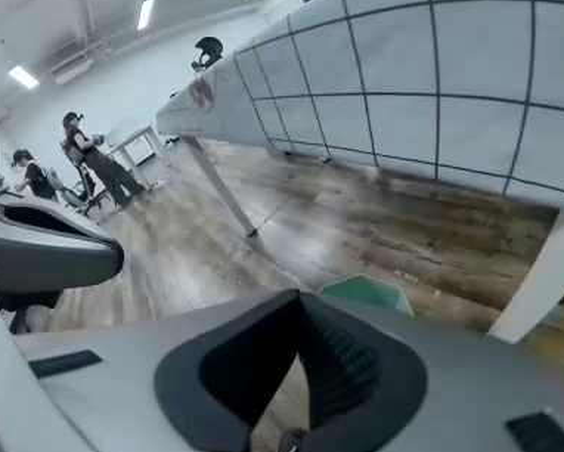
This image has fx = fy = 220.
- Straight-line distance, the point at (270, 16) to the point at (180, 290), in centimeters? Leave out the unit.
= 698.3
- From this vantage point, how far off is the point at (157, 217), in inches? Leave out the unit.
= 77.1
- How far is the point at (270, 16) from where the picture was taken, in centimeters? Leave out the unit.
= 452.7
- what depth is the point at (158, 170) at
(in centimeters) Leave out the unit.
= 347.2
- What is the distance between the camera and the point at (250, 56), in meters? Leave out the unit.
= 0.221
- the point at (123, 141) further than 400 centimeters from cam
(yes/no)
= no
